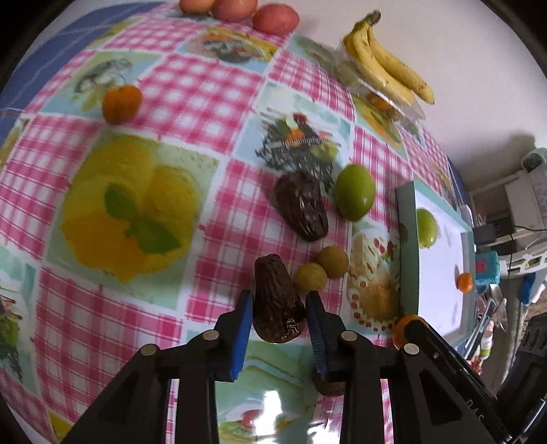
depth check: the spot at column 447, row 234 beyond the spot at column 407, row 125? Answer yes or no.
no

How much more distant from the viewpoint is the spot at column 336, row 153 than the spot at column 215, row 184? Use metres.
roughly 0.060 m

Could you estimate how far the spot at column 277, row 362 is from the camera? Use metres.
roughly 0.137 m

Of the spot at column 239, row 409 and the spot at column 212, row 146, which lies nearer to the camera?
the spot at column 239, row 409

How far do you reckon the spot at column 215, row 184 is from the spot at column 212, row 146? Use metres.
roughly 0.035 m

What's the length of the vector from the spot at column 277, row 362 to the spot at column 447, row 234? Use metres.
roughly 0.364 m

